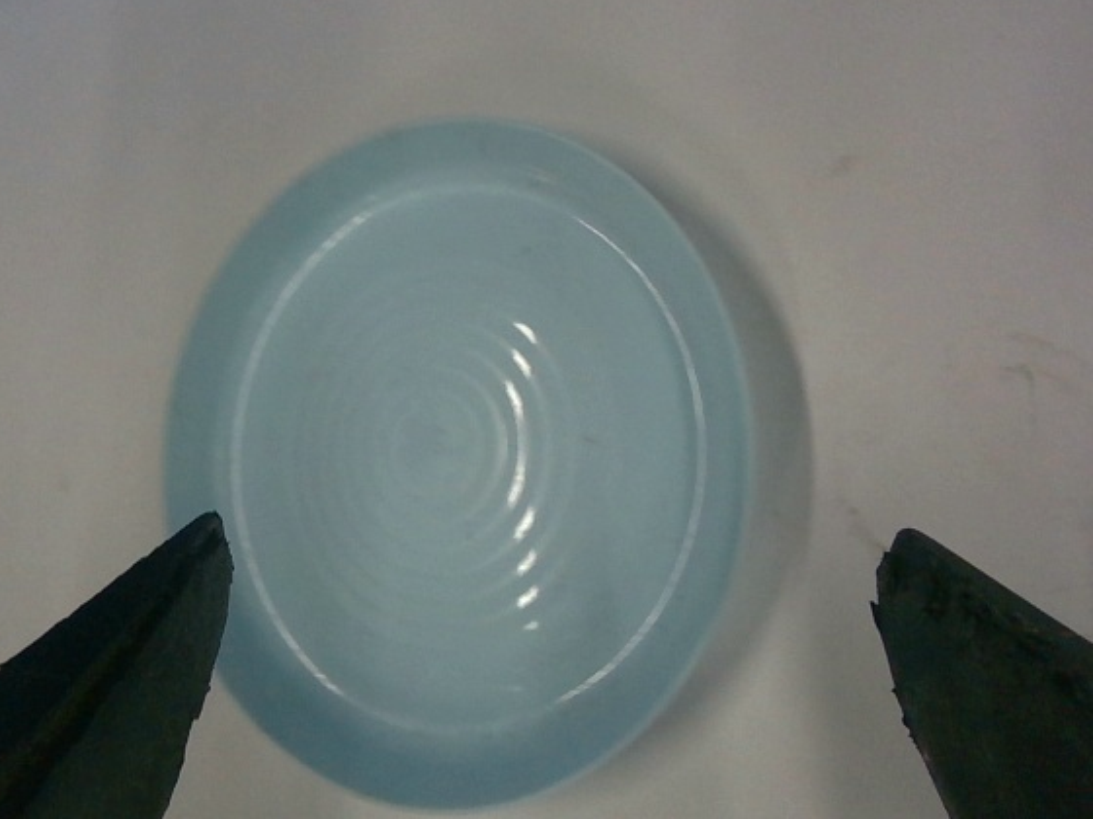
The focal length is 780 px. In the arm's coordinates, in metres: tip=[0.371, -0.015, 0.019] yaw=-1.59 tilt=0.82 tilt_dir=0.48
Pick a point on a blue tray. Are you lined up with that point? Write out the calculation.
Blue tray: at (469, 449)
Going straight down, the gripper lands at: (708, 529)
Error right in the image ≈ -0.066 m
Error up in the image ≈ 0.021 m
Image right, in the arm's axes = (cos(yaw), sin(yaw)) = (cos(-1.59), sin(-1.59)) = (-0.019, -1.000)
Image up, in the arm's axes = (-sin(yaw), cos(yaw)) = (1.000, -0.019)
Move = error right × image right + error up × image up = -0.066 × (-0.019, -1.000) + 0.021 × (1.000, -0.019) = (0.022, 0.066) m
Target = tip + move = (0.371, -0.015) + (0.022, 0.066) = (0.393, 0.051) m
Length of the move = √(0.022² + 0.066²) = 0.070 m
Lined up (within 0.02 m)? 0.070 ≥ 0.02, so no
